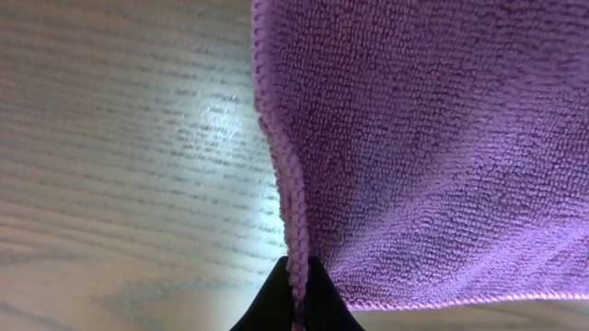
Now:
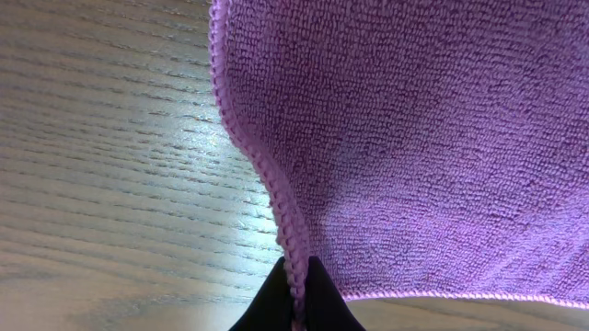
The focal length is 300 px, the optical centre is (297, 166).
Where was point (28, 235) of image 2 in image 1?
[56, 216]
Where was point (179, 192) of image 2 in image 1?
[204, 174]
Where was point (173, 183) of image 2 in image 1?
[198, 165]
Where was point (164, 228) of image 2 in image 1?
[188, 211]
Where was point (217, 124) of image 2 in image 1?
[245, 105]
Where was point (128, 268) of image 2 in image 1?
[151, 251]
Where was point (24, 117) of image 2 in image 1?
[52, 96]
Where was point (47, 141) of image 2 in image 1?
[74, 121]
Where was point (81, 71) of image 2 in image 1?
[108, 48]
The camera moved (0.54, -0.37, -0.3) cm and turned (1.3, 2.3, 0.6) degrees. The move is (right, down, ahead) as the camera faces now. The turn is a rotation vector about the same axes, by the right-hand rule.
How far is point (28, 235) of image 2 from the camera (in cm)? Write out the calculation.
Match in image 1: (56, 216)
Lens distortion: small
With the camera's turn undone = (56, 216) rotated by (-1.3, -2.3, -0.6) degrees = (35, 228)
Shift in x = 35 - 28 = 7 px, too small to triangulate
Depth ≈ 12.3 cm
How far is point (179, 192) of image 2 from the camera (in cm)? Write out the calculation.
Match in image 1: (204, 174)
Lens distortion: small
With the camera's turn undone = (204, 174) rotated by (-1.3, -2.3, -0.6) degrees = (191, 182)
Shift in x = 191 - 179 = 12 px
Pixels from centre = 191 - 297 = -106 px
Depth = (focal length × move right - pixels from centre × move ahead) / shift = (300 × 0.54 - (-106) × (-0.3)) / 12 = (162 - 31.8) / 12 = 130.2 / 12 = 10.8 cm
